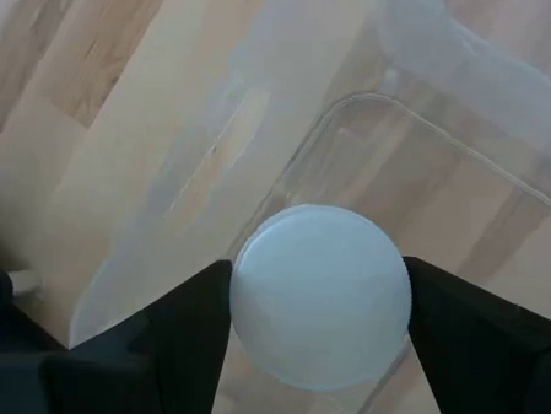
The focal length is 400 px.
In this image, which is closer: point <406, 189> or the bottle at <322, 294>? bottle at <322, 294>
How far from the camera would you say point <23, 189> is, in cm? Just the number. 20.7
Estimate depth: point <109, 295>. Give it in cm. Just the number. 19.6
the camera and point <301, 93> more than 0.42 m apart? no
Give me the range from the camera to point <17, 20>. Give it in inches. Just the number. 8.2
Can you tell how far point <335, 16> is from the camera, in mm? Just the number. 174
